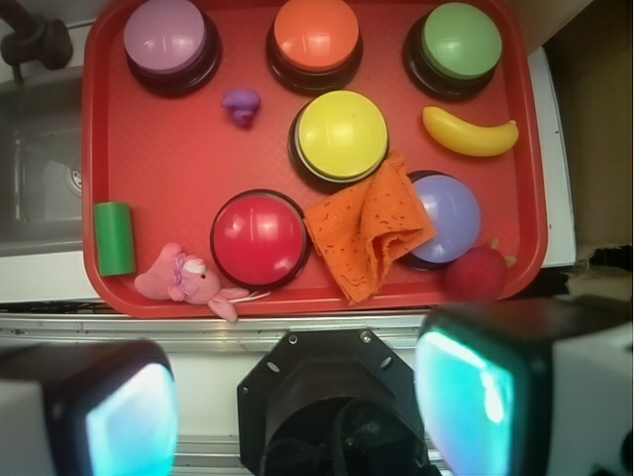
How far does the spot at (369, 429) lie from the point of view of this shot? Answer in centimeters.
I'd estimate 19.5 centimetres.

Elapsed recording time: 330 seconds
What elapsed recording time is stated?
The stated elapsed recording time is 330 seconds.

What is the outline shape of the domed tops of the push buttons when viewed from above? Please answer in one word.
Round

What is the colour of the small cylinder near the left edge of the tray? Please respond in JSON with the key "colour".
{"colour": "green"}

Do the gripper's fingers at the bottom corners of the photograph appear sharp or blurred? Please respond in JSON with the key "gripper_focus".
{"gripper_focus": "blurred"}

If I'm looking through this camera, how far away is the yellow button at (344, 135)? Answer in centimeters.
That's 26.1 centimetres.

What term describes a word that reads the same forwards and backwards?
Such a word is called a palindrome.

